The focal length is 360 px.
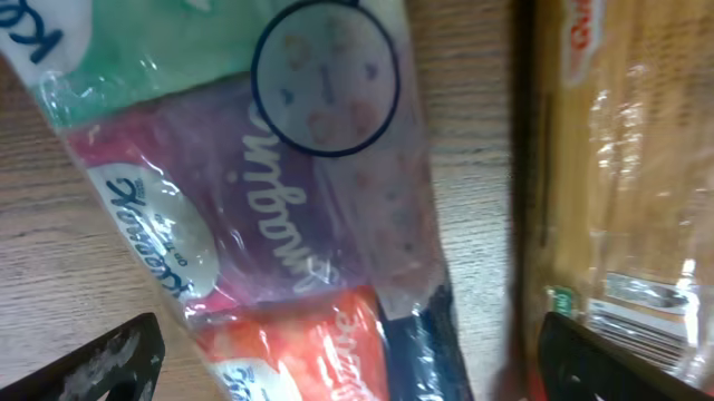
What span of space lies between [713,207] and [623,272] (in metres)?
0.029

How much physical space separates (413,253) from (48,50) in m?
0.078

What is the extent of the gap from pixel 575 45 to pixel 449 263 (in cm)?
8.8

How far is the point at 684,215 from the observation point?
9.9 cm

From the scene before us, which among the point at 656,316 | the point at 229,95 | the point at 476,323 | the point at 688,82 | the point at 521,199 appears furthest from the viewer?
the point at 476,323

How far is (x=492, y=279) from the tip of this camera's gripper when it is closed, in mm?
82

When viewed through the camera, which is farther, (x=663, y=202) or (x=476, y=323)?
(x=476, y=323)

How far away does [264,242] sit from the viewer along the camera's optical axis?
78 mm

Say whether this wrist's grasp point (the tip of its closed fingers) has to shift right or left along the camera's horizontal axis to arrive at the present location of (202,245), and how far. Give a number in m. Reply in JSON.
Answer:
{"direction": "left", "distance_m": 0.032}

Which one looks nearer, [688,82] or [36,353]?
[688,82]

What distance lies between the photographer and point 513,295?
15.6 cm

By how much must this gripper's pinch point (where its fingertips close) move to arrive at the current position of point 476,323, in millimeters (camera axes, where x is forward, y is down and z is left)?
(67, 21, -55)

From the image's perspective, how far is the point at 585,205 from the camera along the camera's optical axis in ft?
0.367

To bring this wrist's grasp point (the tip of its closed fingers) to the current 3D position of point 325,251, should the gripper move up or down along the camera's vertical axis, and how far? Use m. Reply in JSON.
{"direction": "up", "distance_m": 0.023}

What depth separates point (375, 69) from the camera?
6.5 cm

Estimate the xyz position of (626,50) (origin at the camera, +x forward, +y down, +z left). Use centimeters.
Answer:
(8.9, -3.7, -6.8)

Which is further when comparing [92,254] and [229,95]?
[92,254]

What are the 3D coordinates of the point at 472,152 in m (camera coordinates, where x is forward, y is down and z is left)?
(0.130, -0.017, -0.043)

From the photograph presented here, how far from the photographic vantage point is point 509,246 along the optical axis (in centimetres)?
14.6

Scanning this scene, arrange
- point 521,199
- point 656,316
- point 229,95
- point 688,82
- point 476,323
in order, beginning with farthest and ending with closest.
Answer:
point 476,323 > point 521,199 > point 656,316 > point 688,82 > point 229,95

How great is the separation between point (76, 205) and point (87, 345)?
86 mm

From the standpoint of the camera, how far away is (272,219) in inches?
2.97

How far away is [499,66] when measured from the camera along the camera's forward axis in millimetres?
119

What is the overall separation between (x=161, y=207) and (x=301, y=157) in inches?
1.23

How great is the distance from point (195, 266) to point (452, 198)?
0.094 meters

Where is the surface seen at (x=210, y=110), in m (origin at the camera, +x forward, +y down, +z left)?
(0.066, -0.016, 0.026)

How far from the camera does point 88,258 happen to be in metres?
0.144
